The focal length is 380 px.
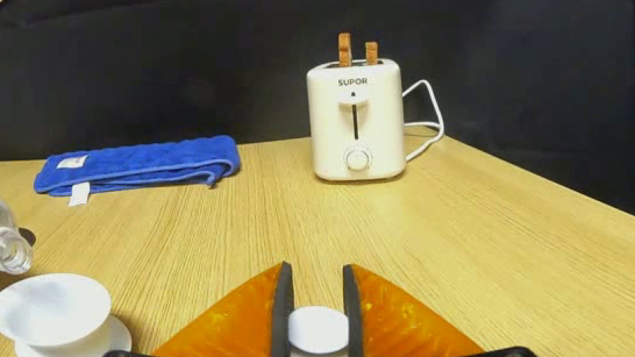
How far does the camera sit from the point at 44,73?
0.632 metres

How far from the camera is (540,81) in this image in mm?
729

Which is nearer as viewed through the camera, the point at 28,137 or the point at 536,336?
the point at 536,336

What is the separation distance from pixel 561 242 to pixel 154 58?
30.00 inches

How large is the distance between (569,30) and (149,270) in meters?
0.913

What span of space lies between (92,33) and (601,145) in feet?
3.812

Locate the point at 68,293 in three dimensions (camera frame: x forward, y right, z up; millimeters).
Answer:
(188, -152, -92)

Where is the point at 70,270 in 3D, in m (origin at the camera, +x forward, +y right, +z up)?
(0.320, -0.251, -0.124)

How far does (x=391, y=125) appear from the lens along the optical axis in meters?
0.513

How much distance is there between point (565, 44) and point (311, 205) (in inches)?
27.24

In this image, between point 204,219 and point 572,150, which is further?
point 572,150

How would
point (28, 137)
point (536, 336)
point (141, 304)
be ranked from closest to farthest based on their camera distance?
1. point (536, 336)
2. point (141, 304)
3. point (28, 137)

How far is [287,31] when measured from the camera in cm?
70.4

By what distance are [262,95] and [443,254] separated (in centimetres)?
56.0

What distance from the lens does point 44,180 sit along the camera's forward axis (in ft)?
1.759

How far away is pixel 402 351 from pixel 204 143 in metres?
0.696

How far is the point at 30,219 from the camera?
0.430 meters

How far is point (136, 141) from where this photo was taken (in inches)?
29.57

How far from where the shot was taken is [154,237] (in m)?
0.409

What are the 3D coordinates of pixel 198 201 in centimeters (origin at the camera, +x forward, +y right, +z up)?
(52.2, -17.0, -4.3)

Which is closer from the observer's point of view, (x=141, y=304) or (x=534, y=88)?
(x=141, y=304)

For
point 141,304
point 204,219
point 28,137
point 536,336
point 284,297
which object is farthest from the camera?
point 28,137

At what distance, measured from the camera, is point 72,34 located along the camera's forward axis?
60.7 centimetres
